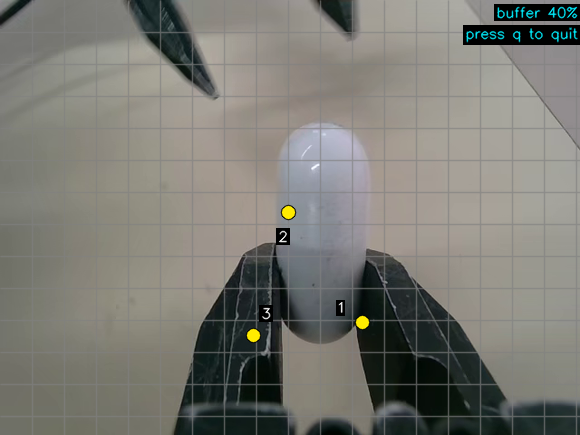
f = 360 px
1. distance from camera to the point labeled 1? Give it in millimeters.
80 mm
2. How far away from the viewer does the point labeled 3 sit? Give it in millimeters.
61 mm
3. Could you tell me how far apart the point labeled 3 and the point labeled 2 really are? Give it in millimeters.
27 mm
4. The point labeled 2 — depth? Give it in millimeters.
76 mm
